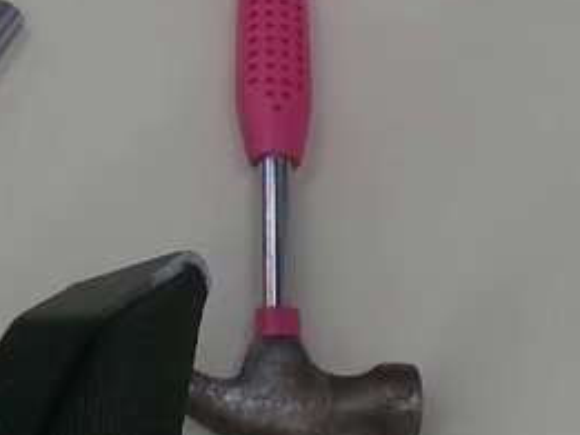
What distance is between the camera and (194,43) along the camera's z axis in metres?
0.26

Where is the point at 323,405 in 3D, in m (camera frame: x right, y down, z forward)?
(0.008, 0.043, 0.202)

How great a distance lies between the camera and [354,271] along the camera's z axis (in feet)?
0.76

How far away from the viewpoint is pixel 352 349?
0.22m

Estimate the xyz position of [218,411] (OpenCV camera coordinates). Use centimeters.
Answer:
(-1.6, 4.4, 20.3)

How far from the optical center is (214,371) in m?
0.22

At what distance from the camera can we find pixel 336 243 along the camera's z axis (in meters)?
0.23

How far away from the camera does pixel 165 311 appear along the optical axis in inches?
3.66

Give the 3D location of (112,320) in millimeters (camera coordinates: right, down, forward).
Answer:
(-15, 9, 78)

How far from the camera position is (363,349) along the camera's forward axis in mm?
223

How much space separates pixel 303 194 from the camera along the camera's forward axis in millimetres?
240

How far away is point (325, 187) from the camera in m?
0.24
